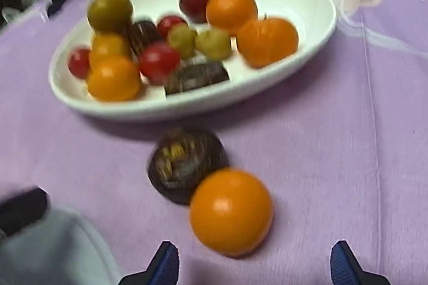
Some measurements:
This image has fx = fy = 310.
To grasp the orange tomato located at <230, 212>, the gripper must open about four centimetres.
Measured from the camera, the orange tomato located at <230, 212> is twelve centimetres away.
